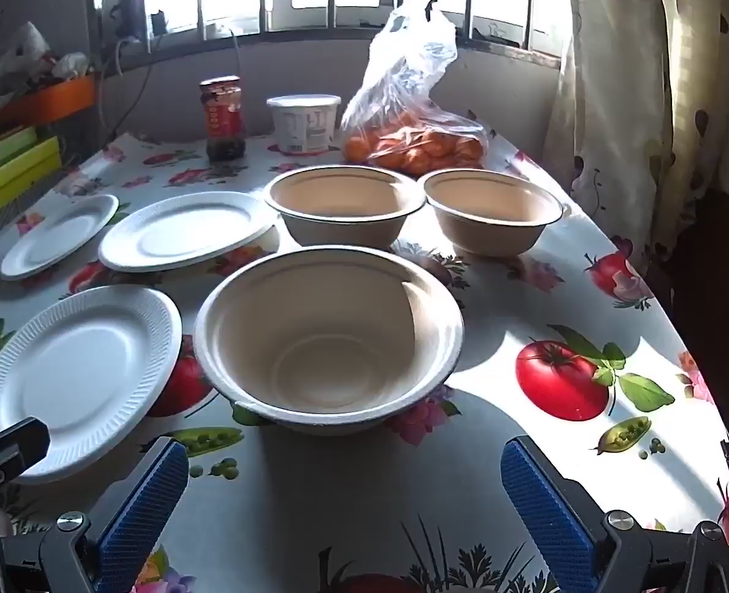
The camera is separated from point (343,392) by 20.0 cm.
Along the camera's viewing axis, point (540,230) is 27.8 cm out.
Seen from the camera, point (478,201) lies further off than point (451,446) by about 19.0 cm.
